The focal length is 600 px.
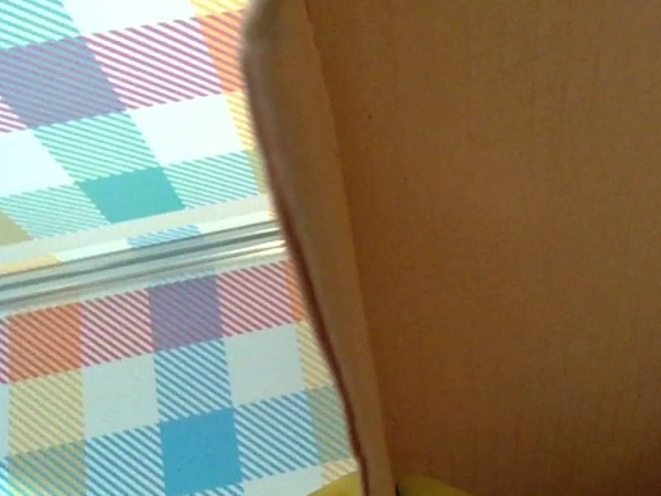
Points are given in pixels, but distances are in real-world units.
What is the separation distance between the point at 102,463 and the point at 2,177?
12.97 inches

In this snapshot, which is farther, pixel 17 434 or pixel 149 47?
pixel 17 434

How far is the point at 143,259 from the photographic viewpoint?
776 millimetres

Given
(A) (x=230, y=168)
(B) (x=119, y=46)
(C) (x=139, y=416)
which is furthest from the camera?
(C) (x=139, y=416)

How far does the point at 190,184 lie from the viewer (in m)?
0.679

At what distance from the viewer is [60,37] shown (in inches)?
19.02

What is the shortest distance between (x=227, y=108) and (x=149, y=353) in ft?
1.087

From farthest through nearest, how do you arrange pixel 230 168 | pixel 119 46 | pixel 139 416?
pixel 139 416 → pixel 230 168 → pixel 119 46

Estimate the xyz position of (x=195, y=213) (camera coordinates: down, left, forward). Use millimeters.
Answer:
(-40, 159, 730)

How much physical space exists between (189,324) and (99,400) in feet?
0.444

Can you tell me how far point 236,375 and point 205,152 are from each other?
26.6 centimetres

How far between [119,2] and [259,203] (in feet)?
1.016

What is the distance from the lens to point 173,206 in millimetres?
709

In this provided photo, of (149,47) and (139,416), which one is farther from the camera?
(139,416)

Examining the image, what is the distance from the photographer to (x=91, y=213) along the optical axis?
27.31 inches

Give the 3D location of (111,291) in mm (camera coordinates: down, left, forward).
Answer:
(56, 277, 785)

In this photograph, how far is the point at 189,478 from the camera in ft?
2.211

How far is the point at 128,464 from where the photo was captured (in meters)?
0.688

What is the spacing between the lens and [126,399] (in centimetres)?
72.2

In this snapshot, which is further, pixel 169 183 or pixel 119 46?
pixel 169 183

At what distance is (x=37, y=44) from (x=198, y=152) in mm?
181

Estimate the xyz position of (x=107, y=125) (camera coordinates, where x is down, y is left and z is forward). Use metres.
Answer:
(-0.112, 0.204, 0.575)

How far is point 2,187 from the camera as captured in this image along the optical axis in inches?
24.69
